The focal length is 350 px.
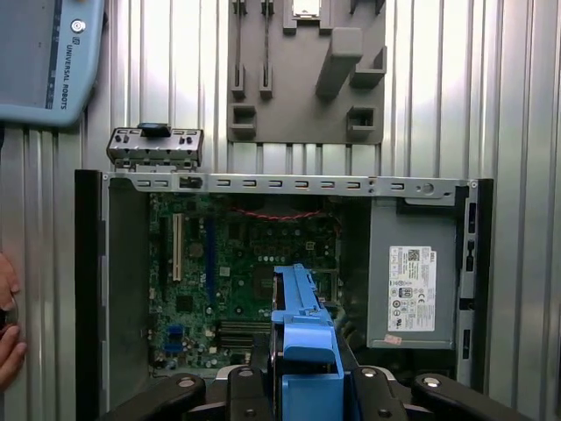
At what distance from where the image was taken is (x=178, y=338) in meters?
0.457

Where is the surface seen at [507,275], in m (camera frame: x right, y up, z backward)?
(0.313, -0.084, -0.474)

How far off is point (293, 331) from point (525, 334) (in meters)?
0.503

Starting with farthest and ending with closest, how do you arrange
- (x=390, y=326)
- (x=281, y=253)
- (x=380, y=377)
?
(x=281, y=253)
(x=390, y=326)
(x=380, y=377)

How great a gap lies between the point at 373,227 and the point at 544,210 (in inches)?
12.64

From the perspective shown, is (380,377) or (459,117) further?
(459,117)

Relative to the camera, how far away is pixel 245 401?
9.3cm

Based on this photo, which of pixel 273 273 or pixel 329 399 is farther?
pixel 273 273

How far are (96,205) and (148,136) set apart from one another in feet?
0.282

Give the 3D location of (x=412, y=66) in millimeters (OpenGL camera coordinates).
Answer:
(179, 202, -466)

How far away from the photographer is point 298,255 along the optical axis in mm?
453

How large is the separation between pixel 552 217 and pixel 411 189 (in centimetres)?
31.6

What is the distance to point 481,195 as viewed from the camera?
0.299 m

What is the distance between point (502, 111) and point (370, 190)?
30.8cm

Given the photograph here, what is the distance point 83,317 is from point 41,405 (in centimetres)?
30.3

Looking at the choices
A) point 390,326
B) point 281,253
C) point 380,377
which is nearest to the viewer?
point 380,377

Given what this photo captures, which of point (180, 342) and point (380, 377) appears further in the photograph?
point (180, 342)

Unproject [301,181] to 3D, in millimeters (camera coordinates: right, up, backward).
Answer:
(17, 28, -296)

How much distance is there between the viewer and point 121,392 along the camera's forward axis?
351mm

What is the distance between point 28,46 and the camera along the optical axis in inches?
17.06

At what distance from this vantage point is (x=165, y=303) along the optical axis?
18.01 inches

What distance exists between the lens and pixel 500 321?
47.6 centimetres

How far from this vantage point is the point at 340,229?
0.454 metres
